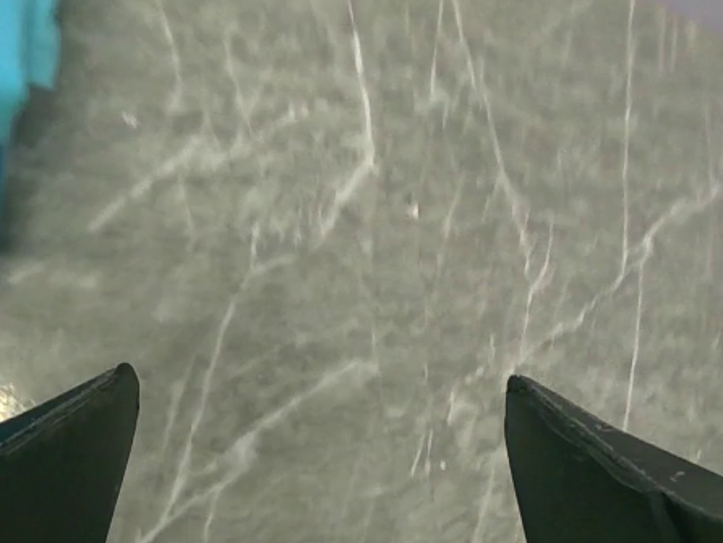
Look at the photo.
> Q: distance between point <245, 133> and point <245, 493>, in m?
Approximately 0.197 m
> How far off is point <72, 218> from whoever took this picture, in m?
Approximately 0.301 m
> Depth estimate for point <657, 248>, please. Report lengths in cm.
Approximately 53.1 cm
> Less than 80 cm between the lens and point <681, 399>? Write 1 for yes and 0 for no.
1
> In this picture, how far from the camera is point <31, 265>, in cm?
Approximately 28.5 cm
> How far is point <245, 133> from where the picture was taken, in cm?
Approximately 36.5 cm
